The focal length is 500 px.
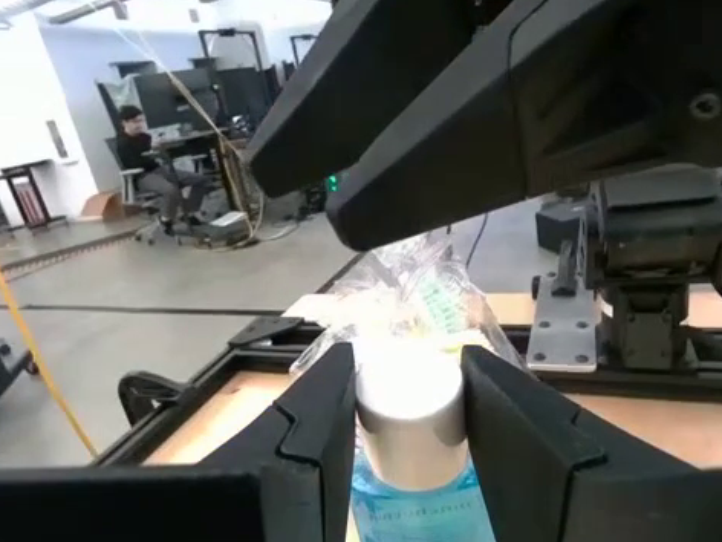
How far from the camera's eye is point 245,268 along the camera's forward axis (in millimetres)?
3311

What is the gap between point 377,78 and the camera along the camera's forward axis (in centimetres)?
11.7

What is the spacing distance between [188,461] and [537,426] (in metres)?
0.35

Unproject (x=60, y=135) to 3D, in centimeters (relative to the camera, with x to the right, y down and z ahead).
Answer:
(-337.4, -152.0, 554.5)

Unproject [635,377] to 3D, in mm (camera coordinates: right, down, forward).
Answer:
(184, 71, 328)

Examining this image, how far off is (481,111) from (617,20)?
0.094 feet

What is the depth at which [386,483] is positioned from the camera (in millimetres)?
105

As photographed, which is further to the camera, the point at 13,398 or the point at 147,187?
the point at 147,187

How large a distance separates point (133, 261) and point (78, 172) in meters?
2.34

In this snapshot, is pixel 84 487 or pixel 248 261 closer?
pixel 84 487

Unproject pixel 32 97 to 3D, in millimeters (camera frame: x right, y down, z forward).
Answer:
(-3578, -1894, 5383)

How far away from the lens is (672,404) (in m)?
0.31

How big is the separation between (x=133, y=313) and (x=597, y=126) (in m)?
3.26

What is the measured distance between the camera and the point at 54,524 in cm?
3.7

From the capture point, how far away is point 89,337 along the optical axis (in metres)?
2.84

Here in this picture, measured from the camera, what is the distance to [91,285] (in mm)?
3721

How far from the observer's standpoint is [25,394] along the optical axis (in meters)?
2.35

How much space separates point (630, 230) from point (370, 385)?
0.28m

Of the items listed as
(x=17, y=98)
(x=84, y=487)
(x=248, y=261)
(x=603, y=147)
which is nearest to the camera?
(x=84, y=487)

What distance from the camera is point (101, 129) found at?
5.52 m

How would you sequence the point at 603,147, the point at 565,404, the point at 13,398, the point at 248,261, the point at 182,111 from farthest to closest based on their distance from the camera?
the point at 182,111
the point at 248,261
the point at 13,398
the point at 603,147
the point at 565,404

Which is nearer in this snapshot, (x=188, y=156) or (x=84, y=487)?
(x=84, y=487)

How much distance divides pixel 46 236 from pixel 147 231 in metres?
1.59
